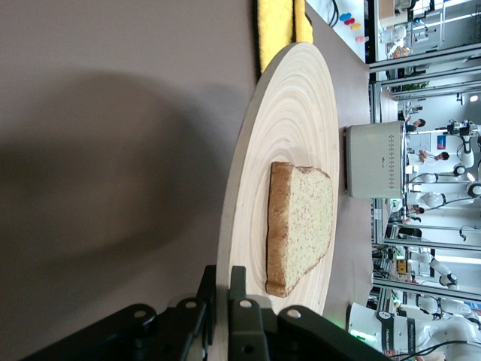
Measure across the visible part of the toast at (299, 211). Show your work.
Actual size ≈ 10.2 cm
Opposite edges: (296, 286), (302, 167)
Size in the image = √((302 − 296)² + (286 − 167)²) = 119 px
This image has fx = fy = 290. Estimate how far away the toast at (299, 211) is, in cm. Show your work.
Distance from the camera = focal length × actual size ÷ size in the image = 290 × 10.2 ÷ 119 = 24.9 cm
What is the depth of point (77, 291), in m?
0.203
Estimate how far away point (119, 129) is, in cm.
23.2
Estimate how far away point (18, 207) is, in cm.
17.2
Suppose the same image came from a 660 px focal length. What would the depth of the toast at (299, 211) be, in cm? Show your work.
Distance from the camera = focal length × actual size ÷ size in the image = 660 × 10.2 ÷ 119 = 56.6 cm
